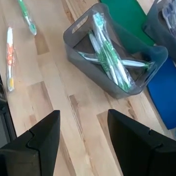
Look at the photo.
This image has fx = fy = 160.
> Operator check: the black frame rail at pixel (8, 123) left or right of TCP?
left
> Report the distance the black frame rail at pixel (8, 123) lies ahead of the fingertips along the gripper's heading. Use cm. Number only.
20.9
